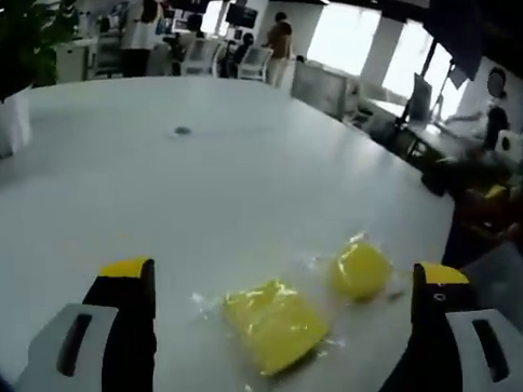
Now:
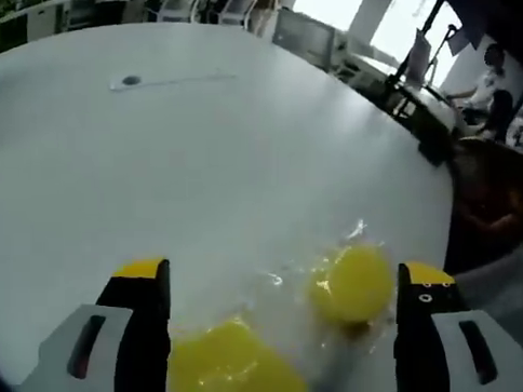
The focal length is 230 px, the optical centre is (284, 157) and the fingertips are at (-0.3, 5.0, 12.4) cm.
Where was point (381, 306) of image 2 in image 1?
[382, 287]
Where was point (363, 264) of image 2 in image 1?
[366, 254]
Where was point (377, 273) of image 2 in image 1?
[377, 262]
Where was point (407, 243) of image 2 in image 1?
[408, 251]
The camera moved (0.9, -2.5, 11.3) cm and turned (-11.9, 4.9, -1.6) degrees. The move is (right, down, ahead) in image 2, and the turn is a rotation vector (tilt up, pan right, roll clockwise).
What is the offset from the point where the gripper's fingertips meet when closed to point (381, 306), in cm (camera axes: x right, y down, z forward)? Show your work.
Same point in image 1: (382, 287)
Lens distortion: too large to triangulate
Estimated depth ≈ 15.5 cm
Right of the camera ≈ 8.5 cm
Down from the camera ≈ 12.9 cm
From the fingertips = (right, down, depth) − fingertips = (8.5, 12.9, 15.5) − (-0.3, 5.0, 12.4) = (8.8, 7.9, 3.1) cm
Is that point where the fingertips would close? no
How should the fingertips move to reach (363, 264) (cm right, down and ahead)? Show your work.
Same point in image 1: (366, 254)
Lens distortion: large, but it has little effect on this depth
Corrected for the turn = (366, 254) rotated by (11.9, -4.9, 1.6) degrees = (338, 202)
Parallax in y = 202 − 264 = -62 px
Pixels from centre = 202 − 157 = 45 px
Depth = (focal length × move down − pixels from centre × move ahead) ÷ parallax = (230 × (-2.5) − 45 × 11.3) ÷ (-62) = (-575 − 508.5) ÷ (-62) = -1083.5 ÷ (-62) = 17.5 cm
Right of the camera ≈ 6.8 cm
Down from the camera ≈ 9.3 cm
From the fingertips = (right, down, depth) − fingertips = (6.8, 9.3, 17.5) − (-0.3, 5.0, 12.4) = (7.1, 4.3, 5.1) cm
Is that point where the fingertips would close? no
